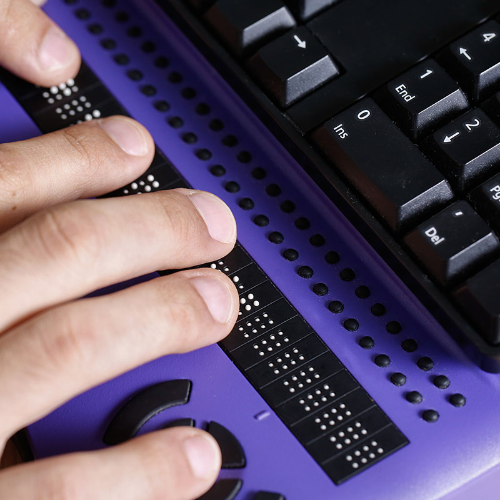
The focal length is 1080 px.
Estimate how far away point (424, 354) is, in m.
0.237
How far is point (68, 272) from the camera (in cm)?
22.9
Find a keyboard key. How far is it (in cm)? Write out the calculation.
Location: (383, 164)
Opposite edges: (334, 117), (430, 211)
Size in the image = √((430 − 334)² + (211 − 117)²) = 134 px
Actual size ≈ 2.9 cm
Depth = focal length × actual size ÷ size in the image = 1080 × 2.9 ÷ 134 = 23.4 cm
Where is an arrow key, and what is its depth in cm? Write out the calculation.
Location: (292, 66)
Opposite edges: (254, 75), (330, 56)
Size in the image = √((330 − 254)² + (75 − 56)²) = 78 px
Actual size ≈ 1.8 cm
Depth = focal length × actual size ÷ size in the image = 1080 × 1.8 ÷ 78 = 24.9 cm
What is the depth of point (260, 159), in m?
0.263
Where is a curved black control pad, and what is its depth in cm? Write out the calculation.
Location: (145, 409)
Opposite edges: (102, 439), (189, 380)
Size in the image = √((189 − 102)² + (439 − 380)²) = 105 px
Actual size ≈ 2.2 cm
Depth = focal length × actual size ÷ size in the image = 1080 × 2.2 ÷ 105 = 22.6 cm
